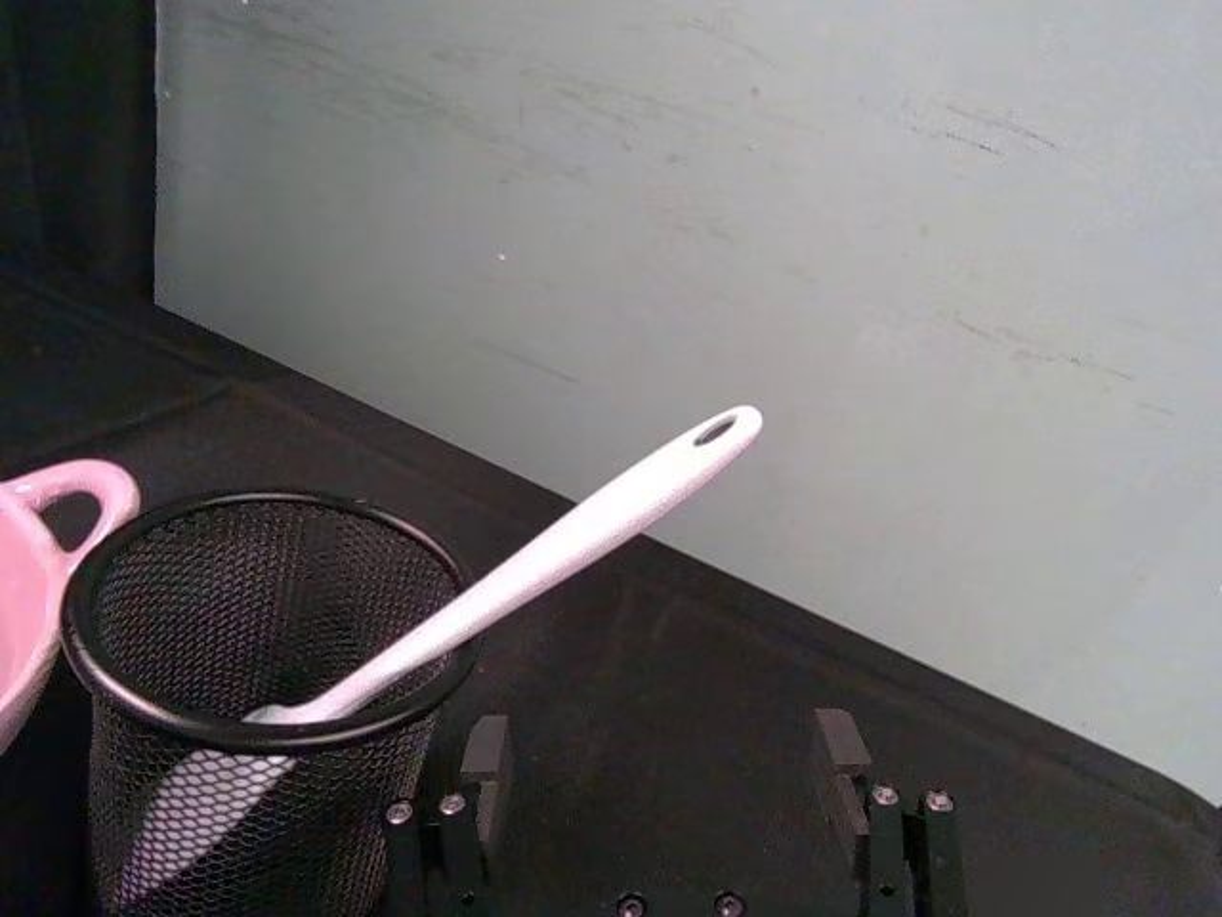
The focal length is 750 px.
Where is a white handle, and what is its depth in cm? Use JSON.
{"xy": [663, 478], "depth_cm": 16.5}
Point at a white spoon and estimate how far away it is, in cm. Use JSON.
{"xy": [188, 820], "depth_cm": 16.0}
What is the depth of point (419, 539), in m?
0.212
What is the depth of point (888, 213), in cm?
62.2
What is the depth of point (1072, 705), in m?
0.729
